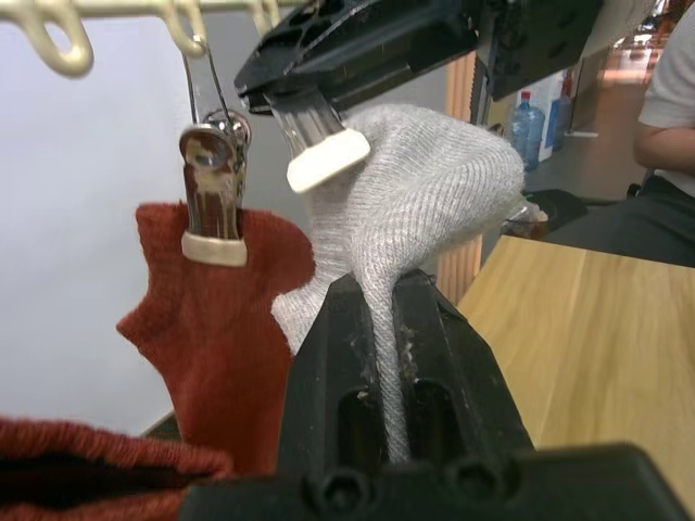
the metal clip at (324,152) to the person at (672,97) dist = 39 inches
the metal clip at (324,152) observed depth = 5 inches
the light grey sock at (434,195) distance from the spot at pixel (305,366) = 2 inches
